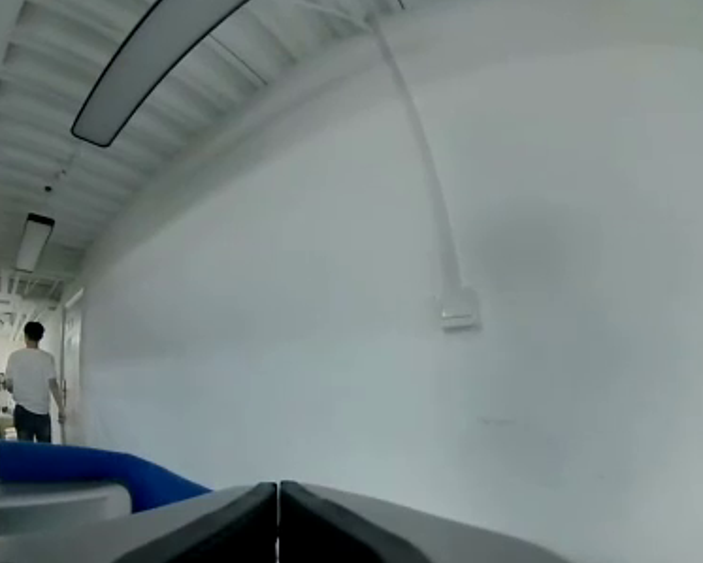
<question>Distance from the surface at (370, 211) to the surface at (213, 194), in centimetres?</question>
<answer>around 79.7 centimetres</answer>
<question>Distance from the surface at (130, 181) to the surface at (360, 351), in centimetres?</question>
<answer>around 195.4 centimetres</answer>
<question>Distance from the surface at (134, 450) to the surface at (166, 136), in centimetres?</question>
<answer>around 188.5 centimetres</answer>
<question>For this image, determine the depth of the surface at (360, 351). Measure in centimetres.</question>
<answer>around 78.3 centimetres</answer>
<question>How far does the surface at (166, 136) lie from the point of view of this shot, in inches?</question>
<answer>around 54.3 inches</answer>
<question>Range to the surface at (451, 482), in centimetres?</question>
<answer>around 59.8 centimetres</answer>
